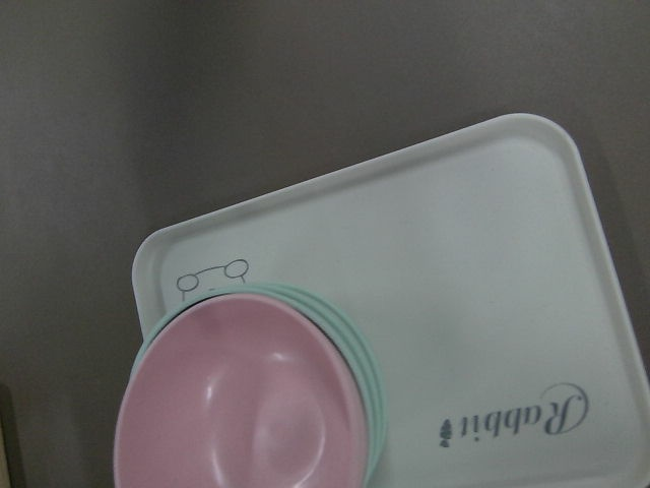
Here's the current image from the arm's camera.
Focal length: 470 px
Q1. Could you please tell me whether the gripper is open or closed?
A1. No gripper fingers are visible in this photo, so I can't tell whether it is open or closed.

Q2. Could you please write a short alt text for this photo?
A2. A stack of pastel bowls sits on a pale tray with a printed design, on a dark grey surface.

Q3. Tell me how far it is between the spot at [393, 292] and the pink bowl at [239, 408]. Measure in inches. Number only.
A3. 4.9

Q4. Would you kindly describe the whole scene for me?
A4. A pale, rounded rectangular tray lies at an angle on a plain dark grey surface. A pink bowl stacked with mint green ones rests over one corner, partly covering a simple line drawing. The word "Rabbit" is printed on the tray and appears upside down from this view.

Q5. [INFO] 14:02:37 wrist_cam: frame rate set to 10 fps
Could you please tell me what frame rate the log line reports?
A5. 10 fps

